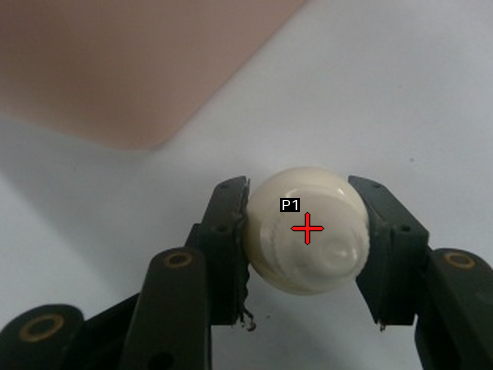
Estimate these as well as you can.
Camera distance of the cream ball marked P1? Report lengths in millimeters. Approximately 74 millimetres.
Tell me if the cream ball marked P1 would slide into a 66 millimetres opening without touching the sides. yes
